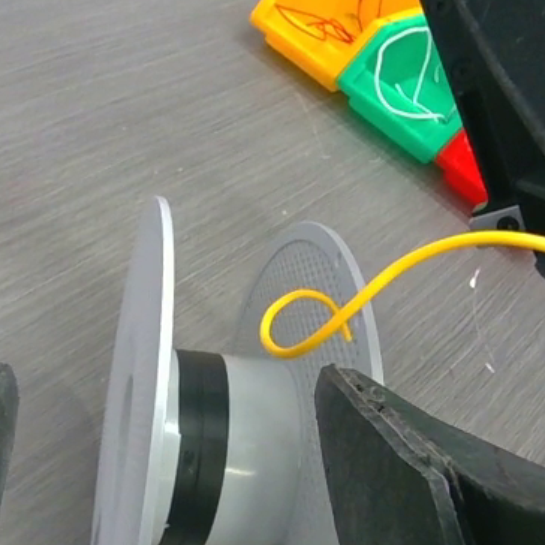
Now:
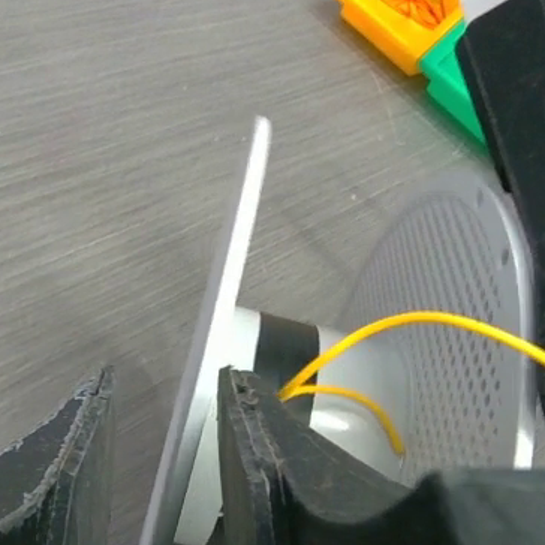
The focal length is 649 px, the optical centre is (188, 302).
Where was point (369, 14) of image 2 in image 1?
[288, 40]
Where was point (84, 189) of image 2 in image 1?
[39, 232]
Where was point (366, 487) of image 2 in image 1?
on the gripper
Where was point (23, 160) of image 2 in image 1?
out of view
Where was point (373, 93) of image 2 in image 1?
[299, 112]
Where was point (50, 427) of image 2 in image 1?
on the gripper
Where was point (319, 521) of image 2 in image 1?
on the gripper
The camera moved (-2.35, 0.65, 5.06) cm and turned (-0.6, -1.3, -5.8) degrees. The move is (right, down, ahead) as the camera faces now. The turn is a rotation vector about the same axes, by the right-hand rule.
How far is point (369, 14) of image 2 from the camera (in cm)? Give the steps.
Match in image 1: (288, 40)
Lens distortion: small
With the camera's turn undone = (288, 40) rotated by (0.6, 1.3, 5.8) degrees = (330, 43)
Parallax in x = 330 - 369 = -39 px
Pixels from centre = 330 - 188 = 142 px
Depth = (focal length * move right - pixels from centre * move ahead) / parallax = (649 * (-2.35) - 142 * 5.06) / (-39) = (-1525.15 - 718.52) / (-39) = -2243.67 / (-39) = 57.5 cm
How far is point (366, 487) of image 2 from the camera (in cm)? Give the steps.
Match in image 1: it moves with the camera, so can't triangulate
Depth by eye ~ 7.8 cm
